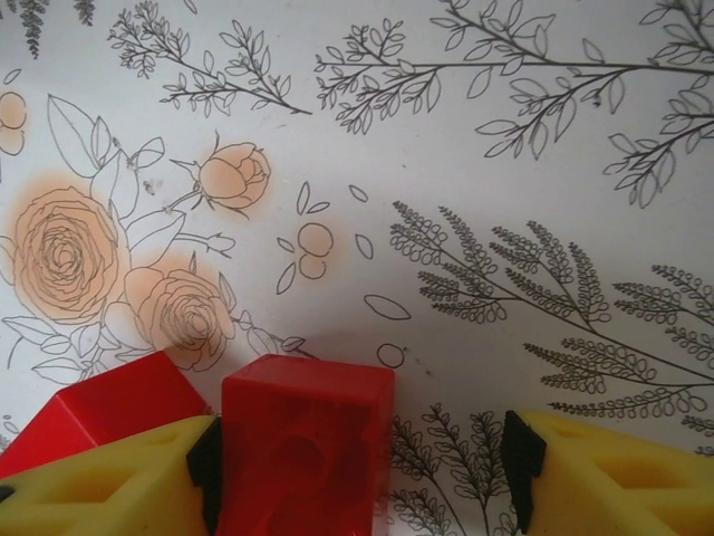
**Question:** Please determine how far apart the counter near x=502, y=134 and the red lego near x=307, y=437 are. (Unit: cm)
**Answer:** 7.4 cm

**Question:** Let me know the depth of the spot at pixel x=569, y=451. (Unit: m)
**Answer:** 0.071 m

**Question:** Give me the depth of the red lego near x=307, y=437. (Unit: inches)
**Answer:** 3.3 in

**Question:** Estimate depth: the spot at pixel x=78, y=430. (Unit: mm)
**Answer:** 84 mm

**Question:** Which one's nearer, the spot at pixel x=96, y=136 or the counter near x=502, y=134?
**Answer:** the counter near x=502, y=134

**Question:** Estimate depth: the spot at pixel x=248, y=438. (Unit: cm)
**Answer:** 8.8 cm

